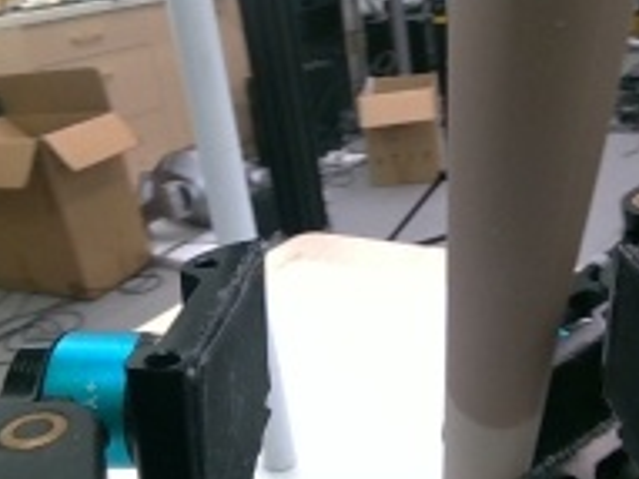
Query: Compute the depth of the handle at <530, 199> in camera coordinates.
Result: 0.087 m.
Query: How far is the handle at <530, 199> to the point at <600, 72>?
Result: 0.017 m.
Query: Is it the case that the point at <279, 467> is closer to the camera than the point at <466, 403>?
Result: Nope.
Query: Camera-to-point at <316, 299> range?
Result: 0.598 m.
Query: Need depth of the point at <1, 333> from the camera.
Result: 2.149 m.
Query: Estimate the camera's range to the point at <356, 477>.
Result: 0.370 m.
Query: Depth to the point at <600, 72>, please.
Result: 0.079 m.
